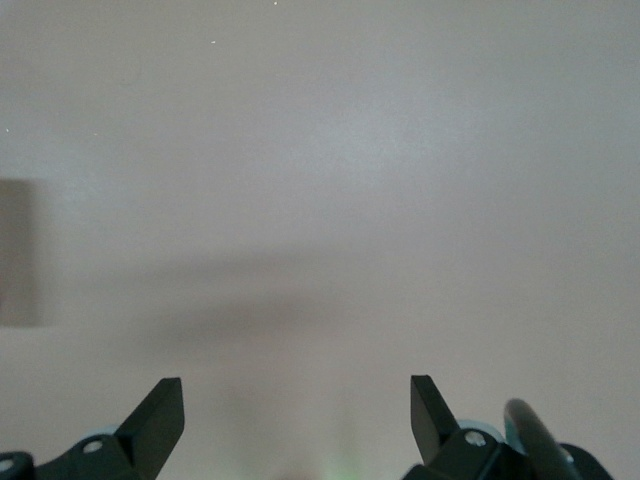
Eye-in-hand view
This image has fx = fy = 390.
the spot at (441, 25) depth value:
23.6 in.
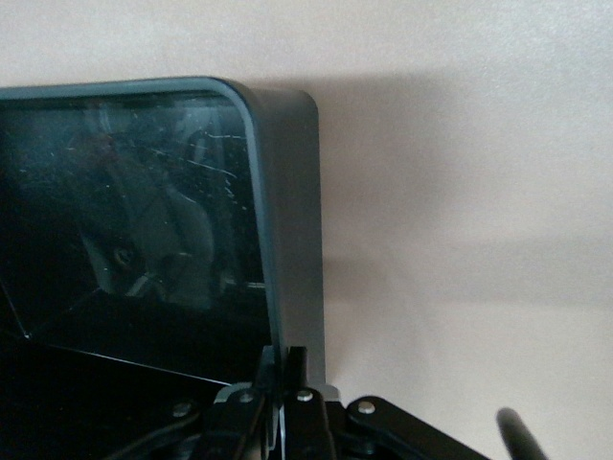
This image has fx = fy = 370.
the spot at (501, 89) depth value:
6.8 in.
